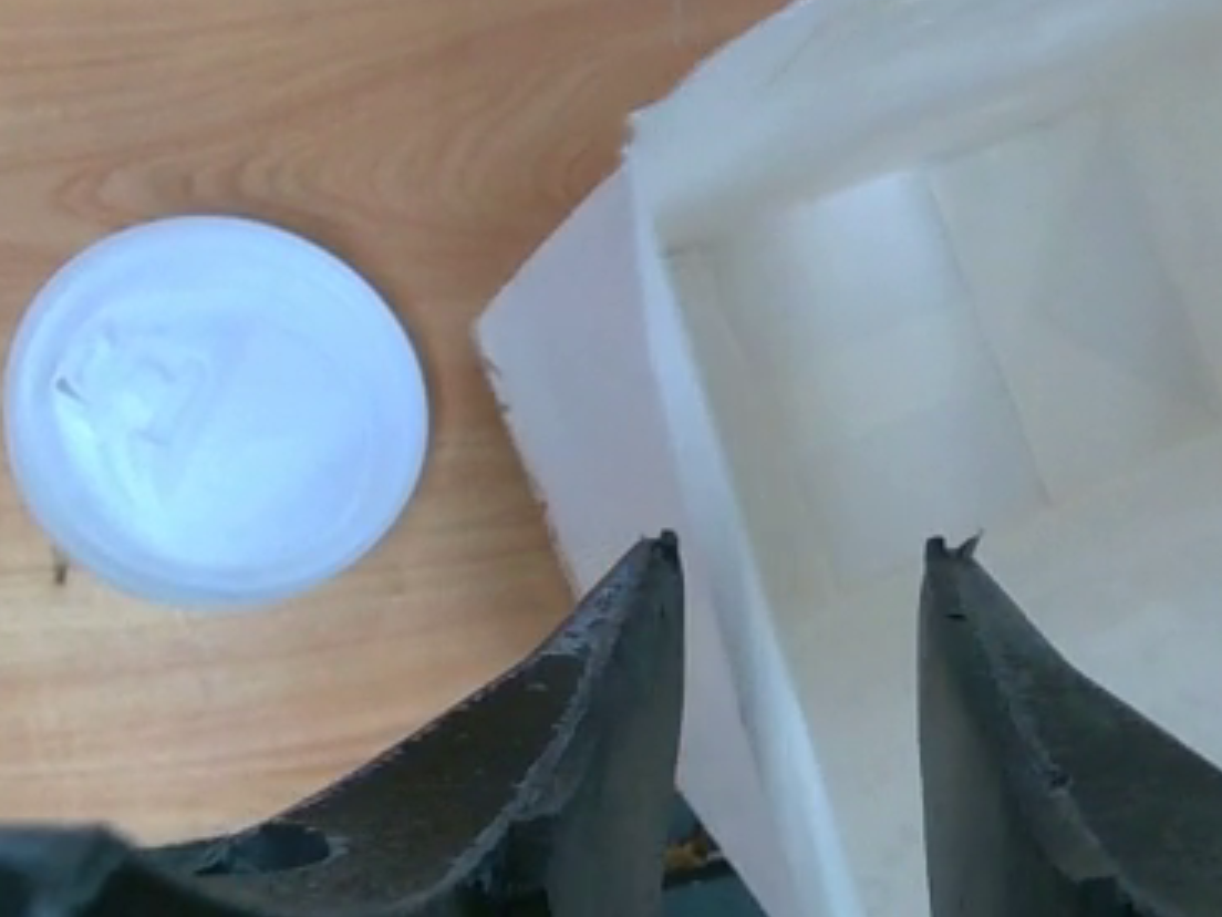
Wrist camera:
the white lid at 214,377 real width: 4 inches.
